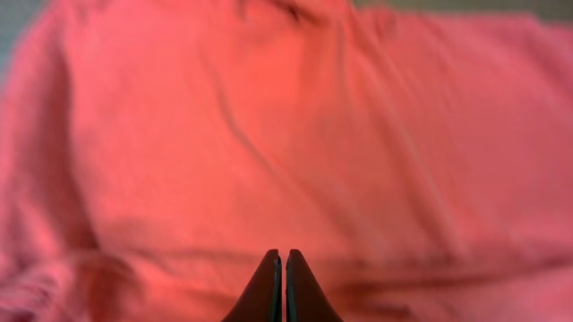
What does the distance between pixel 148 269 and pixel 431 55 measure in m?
0.270

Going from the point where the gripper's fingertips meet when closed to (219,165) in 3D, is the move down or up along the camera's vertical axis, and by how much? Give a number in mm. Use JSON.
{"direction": "up", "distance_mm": 32}

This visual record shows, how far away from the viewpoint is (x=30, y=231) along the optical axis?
170 mm

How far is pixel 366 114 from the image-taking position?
0.224m

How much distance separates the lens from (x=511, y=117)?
0.809 ft

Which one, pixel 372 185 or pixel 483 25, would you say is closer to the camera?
pixel 372 185

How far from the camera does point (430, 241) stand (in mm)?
209

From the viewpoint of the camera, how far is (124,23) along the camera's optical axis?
0.209 metres

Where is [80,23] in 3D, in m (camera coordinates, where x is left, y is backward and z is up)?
(0.147, -0.204, 0.098)

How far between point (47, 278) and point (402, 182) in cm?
23.5

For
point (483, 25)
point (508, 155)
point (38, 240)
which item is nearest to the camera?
point (38, 240)

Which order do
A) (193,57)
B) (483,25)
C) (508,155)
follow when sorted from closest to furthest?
(193,57) → (508,155) → (483,25)

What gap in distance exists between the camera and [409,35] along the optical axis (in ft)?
0.816

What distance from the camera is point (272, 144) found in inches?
8.11

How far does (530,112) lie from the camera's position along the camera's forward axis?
251 mm

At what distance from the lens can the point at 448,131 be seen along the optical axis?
9.15 inches

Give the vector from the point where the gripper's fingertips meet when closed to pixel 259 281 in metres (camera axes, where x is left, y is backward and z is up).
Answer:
(0.006, 0.024, 0.004)

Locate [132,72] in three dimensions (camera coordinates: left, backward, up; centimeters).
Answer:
(10.8, -20.2, 6.2)

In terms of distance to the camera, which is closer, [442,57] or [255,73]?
[255,73]

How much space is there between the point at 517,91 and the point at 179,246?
0.996ft

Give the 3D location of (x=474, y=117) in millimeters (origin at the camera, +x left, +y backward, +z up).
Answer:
(-157, -240, 37)

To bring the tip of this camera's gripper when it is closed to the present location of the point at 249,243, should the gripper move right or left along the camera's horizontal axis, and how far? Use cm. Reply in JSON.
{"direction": "left", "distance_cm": 2.3}

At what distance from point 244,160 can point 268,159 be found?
1.6cm

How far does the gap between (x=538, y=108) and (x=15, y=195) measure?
0.399 metres

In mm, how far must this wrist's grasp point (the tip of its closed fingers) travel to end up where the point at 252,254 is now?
98

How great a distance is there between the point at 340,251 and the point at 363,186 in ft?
0.160

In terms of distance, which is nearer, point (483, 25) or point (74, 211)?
point (74, 211)
